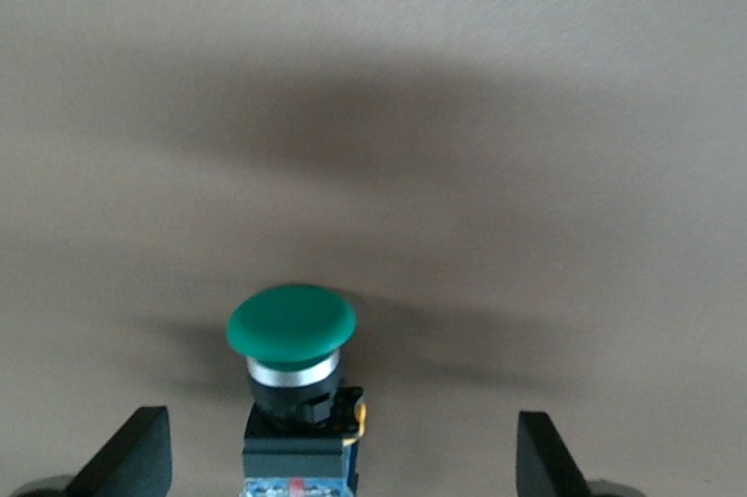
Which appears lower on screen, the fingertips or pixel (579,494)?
In the image, pixel (579,494) appears lower than the fingertips.
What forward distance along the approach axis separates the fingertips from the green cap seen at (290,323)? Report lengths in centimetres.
About 1.9cm along the axis.
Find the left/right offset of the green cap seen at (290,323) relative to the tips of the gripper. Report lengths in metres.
Best guess: 0.019m to the left.
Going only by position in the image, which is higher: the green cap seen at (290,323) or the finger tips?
The green cap seen at (290,323) is higher in the image.
